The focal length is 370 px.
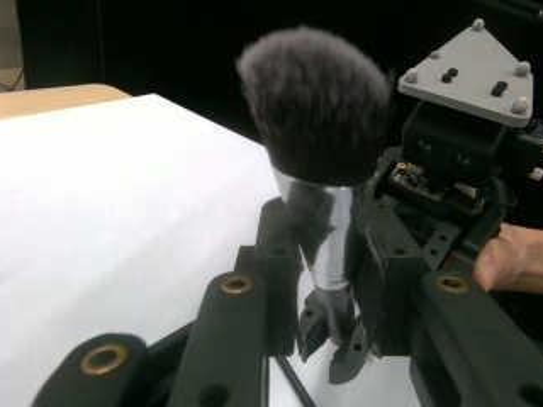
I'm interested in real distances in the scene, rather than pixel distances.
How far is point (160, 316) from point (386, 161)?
175 millimetres

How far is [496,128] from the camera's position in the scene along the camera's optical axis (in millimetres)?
157

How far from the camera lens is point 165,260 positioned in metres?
0.293

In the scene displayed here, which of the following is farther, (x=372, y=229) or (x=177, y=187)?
(x=177, y=187)

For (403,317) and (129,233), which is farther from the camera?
(129,233)

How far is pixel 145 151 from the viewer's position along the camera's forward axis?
1.408ft

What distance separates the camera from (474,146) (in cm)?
15.9

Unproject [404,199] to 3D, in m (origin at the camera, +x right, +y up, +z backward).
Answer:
(0.070, 0.002, -0.190)

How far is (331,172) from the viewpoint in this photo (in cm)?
6.5

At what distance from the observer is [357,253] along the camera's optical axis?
0.086m

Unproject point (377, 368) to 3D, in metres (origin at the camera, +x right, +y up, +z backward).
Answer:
(0.077, -0.120, -0.263)

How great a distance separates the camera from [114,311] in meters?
0.242

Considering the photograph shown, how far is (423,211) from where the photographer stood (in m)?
0.186

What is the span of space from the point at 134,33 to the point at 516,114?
4.257 feet

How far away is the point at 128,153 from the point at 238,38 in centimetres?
72.0

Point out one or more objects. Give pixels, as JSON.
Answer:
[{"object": "slim black handle", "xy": [328, 211]}]

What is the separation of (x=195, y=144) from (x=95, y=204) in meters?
0.184

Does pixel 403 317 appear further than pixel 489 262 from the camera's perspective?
No
